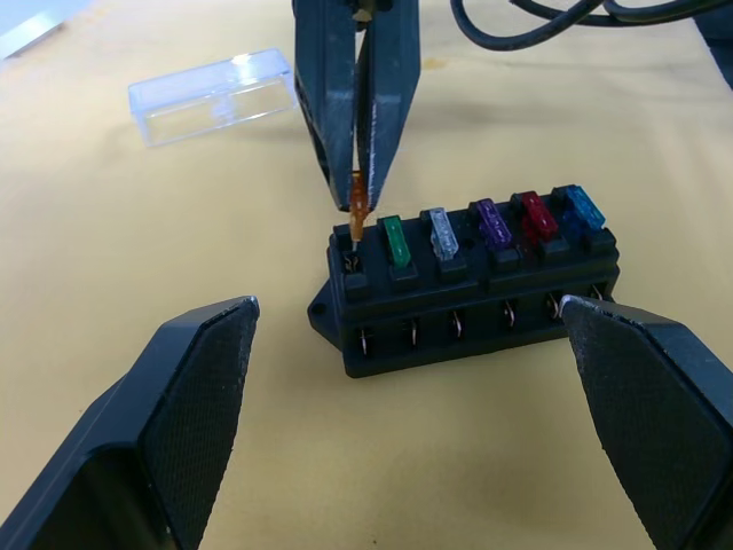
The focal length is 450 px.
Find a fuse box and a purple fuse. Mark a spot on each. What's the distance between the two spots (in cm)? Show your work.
Fuse box: at (441, 285), depth ~ 14.3 cm
Purple fuse: at (493, 226), depth ~ 14.8 cm
Difference in the image plane ~ 2.6 cm
Depth difference = 14.8 - 14.3 = 0.5 cm
Straight-line distance = sqrt(difference in the image plane**2 + depth difference**2) = sqrt(2.6**2 + 0.5**2) = 2.6 cm
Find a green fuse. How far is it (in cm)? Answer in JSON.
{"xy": [393, 224], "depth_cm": 15.3}
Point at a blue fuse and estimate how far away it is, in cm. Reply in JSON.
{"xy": [443, 241], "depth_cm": 14.5}
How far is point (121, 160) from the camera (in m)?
0.250
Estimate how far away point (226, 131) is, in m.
0.257
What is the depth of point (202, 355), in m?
0.072
